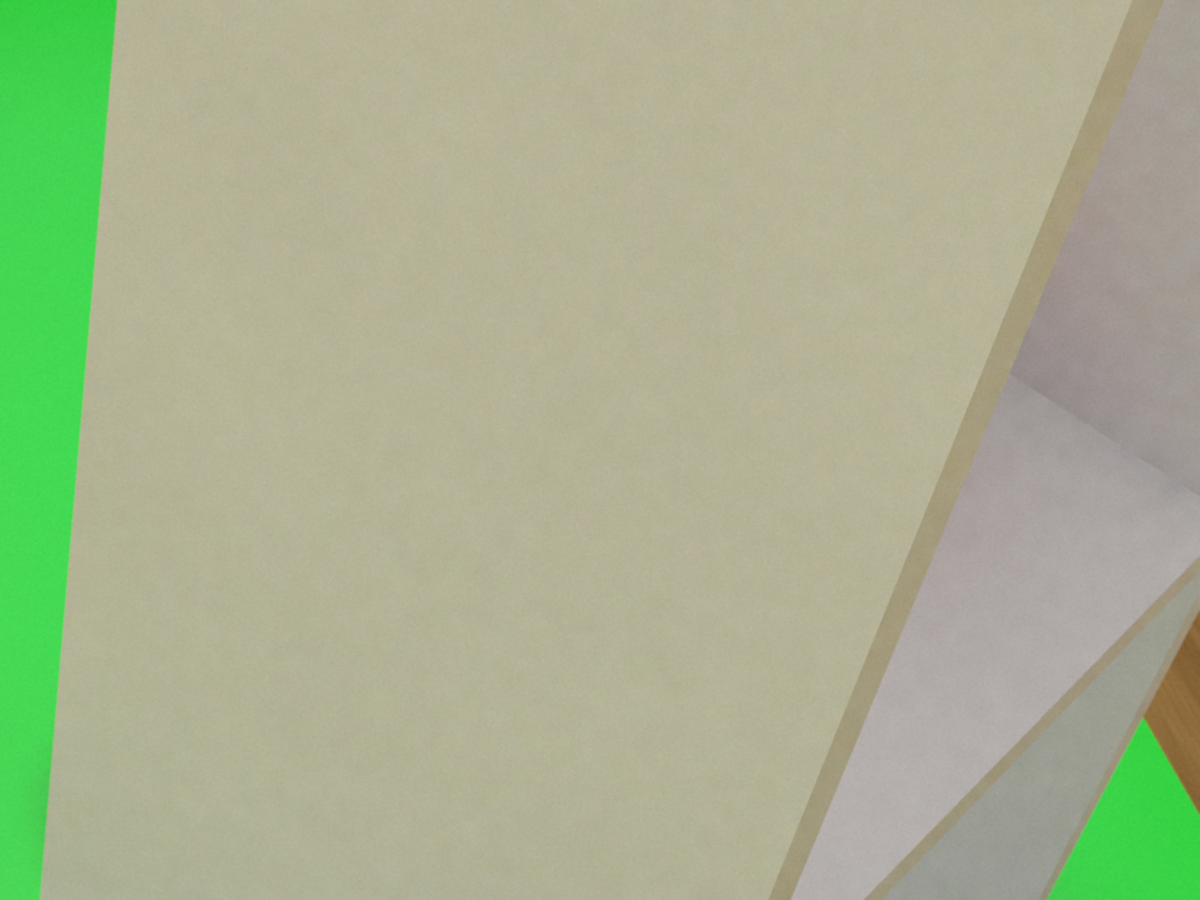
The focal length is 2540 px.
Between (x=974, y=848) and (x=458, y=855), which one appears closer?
(x=458, y=855)

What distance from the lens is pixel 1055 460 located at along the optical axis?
624 mm

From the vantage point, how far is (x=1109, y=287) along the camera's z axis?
61.4 centimetres

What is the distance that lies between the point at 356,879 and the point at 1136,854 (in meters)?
0.456

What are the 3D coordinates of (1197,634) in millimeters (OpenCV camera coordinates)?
(278, 86, 1184)

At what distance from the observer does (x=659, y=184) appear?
1.240ft

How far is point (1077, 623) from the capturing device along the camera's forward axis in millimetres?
583

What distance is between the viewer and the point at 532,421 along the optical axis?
420 millimetres

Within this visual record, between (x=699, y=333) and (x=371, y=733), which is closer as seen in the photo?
(x=699, y=333)

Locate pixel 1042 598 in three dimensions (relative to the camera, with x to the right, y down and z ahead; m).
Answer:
(0.102, 0.034, 0.587)

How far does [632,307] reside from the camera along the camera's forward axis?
393mm

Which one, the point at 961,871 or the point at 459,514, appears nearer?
the point at 459,514

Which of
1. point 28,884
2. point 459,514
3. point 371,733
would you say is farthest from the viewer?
point 28,884

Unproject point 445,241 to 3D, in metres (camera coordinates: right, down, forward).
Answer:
(-0.025, -0.034, 0.413)

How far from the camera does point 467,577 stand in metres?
0.450

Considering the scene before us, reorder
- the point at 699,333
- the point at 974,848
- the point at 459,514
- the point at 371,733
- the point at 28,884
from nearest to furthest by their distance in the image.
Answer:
the point at 699,333
the point at 459,514
the point at 371,733
the point at 974,848
the point at 28,884

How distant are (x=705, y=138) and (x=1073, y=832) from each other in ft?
1.265

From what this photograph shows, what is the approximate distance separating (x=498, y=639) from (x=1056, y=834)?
0.303m

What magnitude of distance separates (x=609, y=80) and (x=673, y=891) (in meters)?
0.155

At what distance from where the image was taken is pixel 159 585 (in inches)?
20.24

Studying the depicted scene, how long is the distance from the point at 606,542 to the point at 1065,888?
50.7 centimetres

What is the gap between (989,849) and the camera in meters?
0.727

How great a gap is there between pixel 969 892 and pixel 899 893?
0.088 ft
